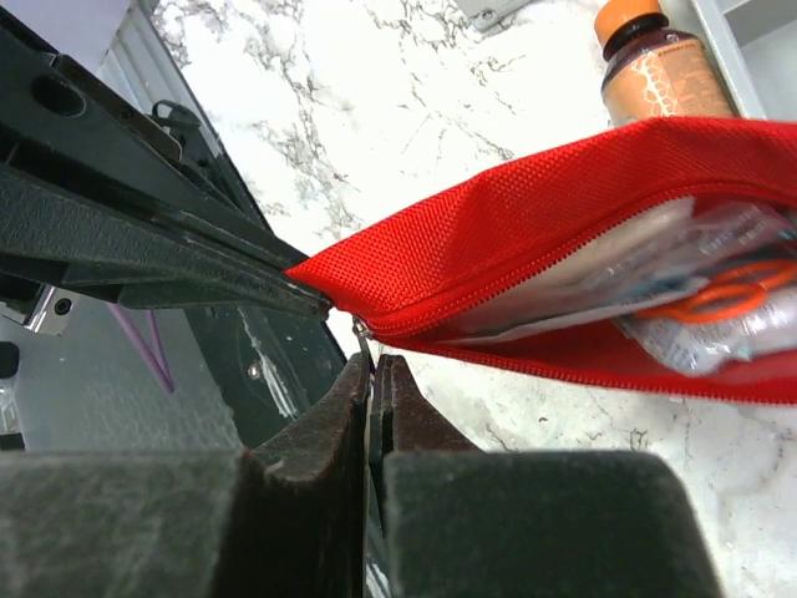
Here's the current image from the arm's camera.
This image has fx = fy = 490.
lateral correction for the red pouch located at <430, 262> ... right
viewer distance to the red pouch located at <430, 262> ... 117 millimetres
